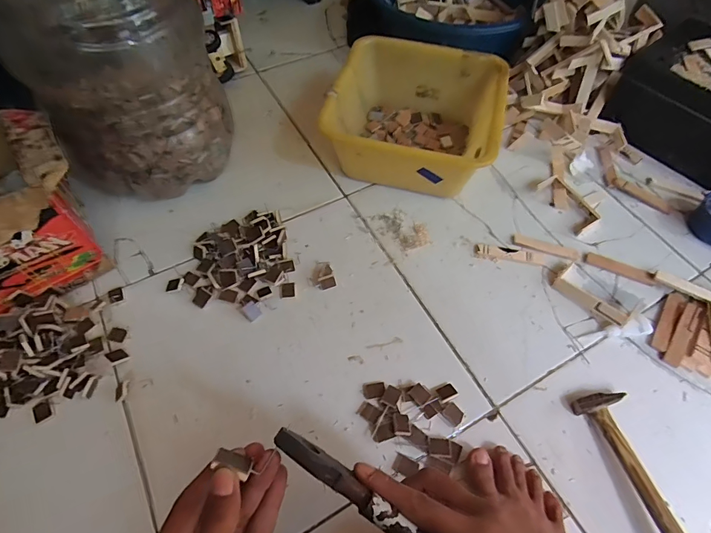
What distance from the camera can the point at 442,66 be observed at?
2.343 ft

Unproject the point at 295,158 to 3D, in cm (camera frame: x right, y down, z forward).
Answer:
(-10.6, -19.5, 73.5)

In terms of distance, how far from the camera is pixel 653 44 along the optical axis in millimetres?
688

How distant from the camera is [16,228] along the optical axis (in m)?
0.481

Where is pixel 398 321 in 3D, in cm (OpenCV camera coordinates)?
(6.0, 7.6, 56.4)

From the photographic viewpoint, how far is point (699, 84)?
0.615 meters

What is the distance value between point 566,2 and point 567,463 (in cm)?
68.8

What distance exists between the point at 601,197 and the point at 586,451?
41.7 centimetres

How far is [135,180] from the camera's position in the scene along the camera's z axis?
0.594 metres

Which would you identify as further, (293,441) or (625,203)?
(625,203)

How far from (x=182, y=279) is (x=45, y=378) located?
0.193m

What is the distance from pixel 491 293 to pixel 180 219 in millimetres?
493

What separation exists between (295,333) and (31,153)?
0.377 metres

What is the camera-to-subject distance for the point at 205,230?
63.6cm

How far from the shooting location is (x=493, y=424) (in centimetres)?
49.4

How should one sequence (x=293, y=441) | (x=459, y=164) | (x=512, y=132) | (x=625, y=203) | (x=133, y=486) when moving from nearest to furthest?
1. (x=293, y=441)
2. (x=133, y=486)
3. (x=459, y=164)
4. (x=625, y=203)
5. (x=512, y=132)

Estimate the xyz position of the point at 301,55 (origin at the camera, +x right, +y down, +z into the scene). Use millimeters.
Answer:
(-114, -456, 881)

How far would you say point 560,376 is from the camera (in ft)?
1.723

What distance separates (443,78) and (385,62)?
109mm

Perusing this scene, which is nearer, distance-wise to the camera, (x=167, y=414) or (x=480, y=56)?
(x=167, y=414)

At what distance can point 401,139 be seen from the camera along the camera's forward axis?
28.97 inches

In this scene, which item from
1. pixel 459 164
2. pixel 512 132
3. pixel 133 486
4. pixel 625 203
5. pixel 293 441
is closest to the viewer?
pixel 293 441

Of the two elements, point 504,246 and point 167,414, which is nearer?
point 167,414
